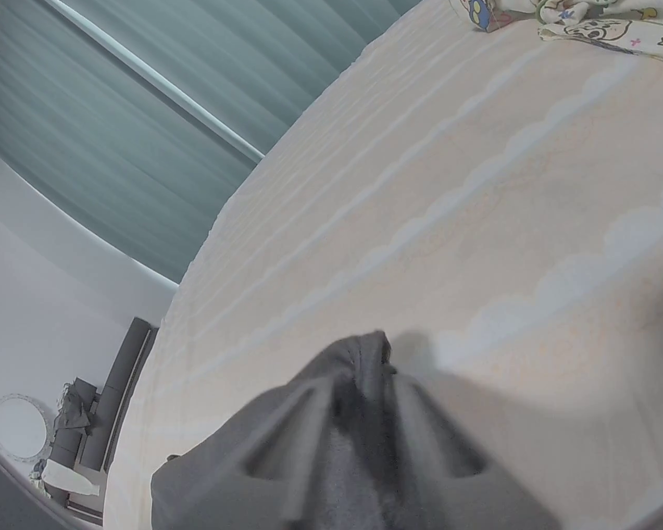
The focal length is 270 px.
The distance between the lens and the spot at column 532, row 278 is 8.6 centimeters.
The distance between the lens and the spot at column 509, row 89 is 13.8 centimeters.
The distance between the lens and the spot at column 557, row 407 is 6.1 centimeters.
